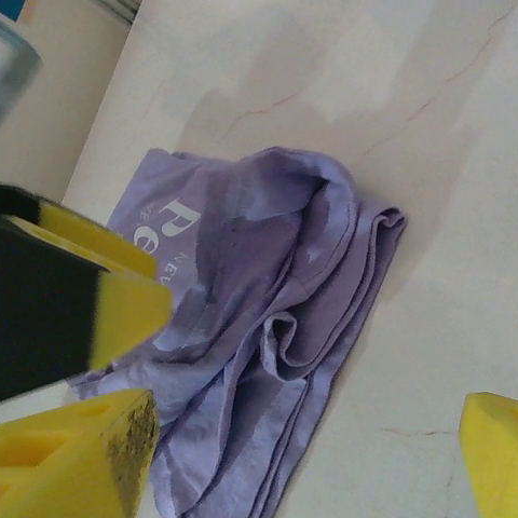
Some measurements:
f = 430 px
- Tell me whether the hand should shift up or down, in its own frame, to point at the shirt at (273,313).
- down
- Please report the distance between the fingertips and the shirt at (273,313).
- roughly 5.6 in
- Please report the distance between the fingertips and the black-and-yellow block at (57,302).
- roughly 3.6 in
